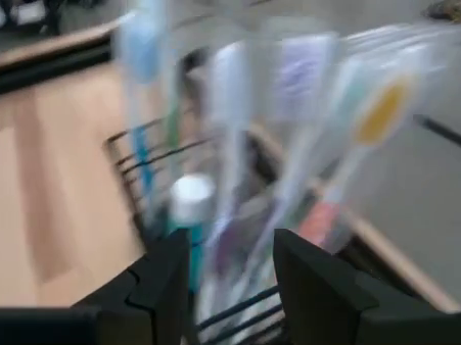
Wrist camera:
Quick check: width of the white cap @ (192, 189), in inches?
0.9 inches
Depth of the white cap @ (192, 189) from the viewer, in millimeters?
194 millimeters
